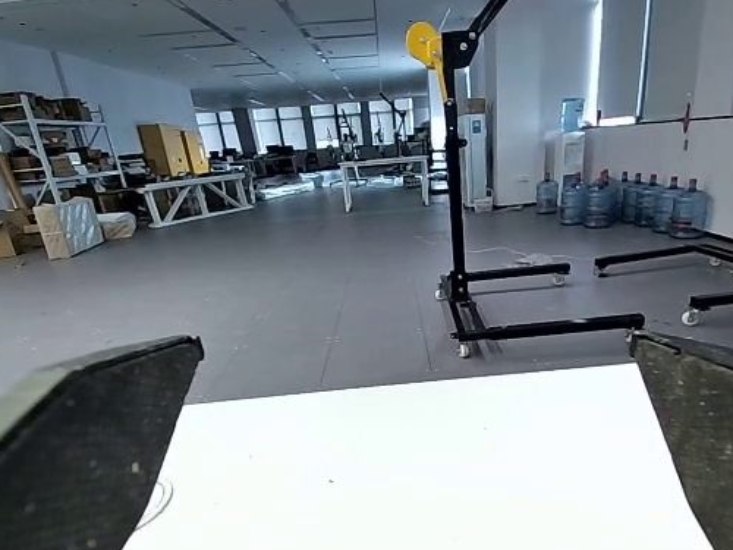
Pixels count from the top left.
Tell me the distance from the camera to the spot at pixel (327, 519). Answer in centimeters. No need to be exact.
28

Compute the norm of the vector from the spot at pixel (200, 512) to the spot at pixel (658, 351). Answer in centimeters. No need to be exact.
31

What depth would a depth sensor at the camera report for the spot at pixel (491, 395), in centimeters? No need to be exact.
39

